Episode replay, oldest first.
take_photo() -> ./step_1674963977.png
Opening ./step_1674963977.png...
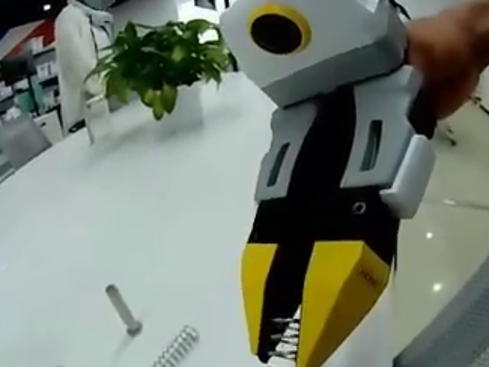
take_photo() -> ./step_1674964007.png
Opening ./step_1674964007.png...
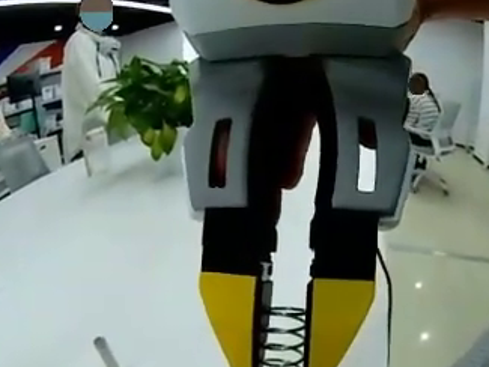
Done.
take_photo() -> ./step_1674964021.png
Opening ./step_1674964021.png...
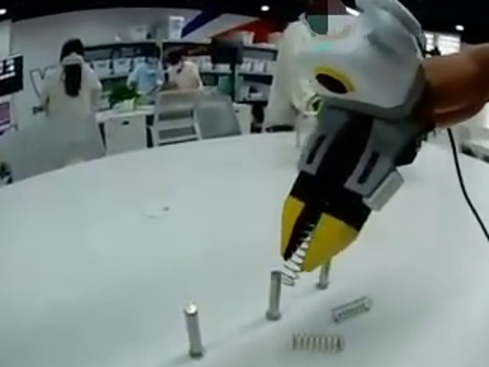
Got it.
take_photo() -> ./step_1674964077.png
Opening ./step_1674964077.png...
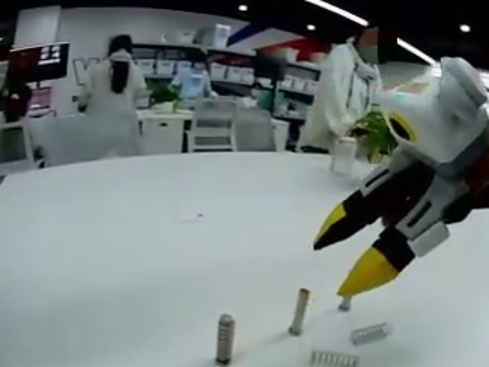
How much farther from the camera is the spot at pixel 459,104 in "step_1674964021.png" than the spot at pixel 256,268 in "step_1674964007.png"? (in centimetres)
10.4 cm.
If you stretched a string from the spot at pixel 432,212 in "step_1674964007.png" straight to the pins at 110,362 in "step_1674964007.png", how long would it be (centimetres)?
276.6 cm.
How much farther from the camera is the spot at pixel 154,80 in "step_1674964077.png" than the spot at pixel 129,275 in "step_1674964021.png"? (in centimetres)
489.3 cm.
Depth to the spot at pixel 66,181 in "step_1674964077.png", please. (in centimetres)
82.6 cm.
